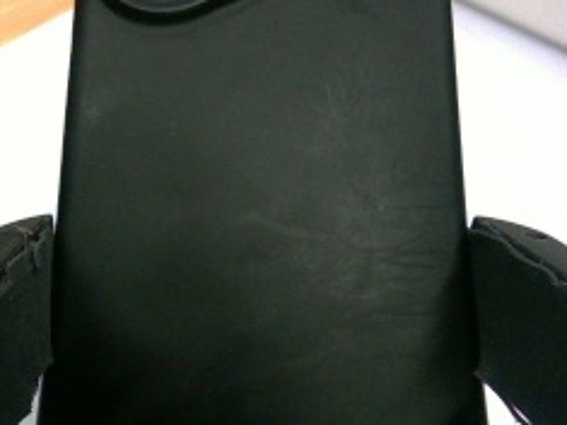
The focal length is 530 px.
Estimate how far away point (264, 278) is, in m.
0.085
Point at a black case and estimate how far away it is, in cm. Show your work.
Pixel: (261, 387)
Edge pixels: (58, 227), (463, 229)
Apparent size = sqrt((463 - 58)^2 + (229 - 227)^2) = 405 px
Physical size: about 6.6 cm
Depth = focal length * physical size / apparent size = 530 * 6.6 / 405 = 8.6 cm
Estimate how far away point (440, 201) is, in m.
0.086
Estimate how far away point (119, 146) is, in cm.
8.7
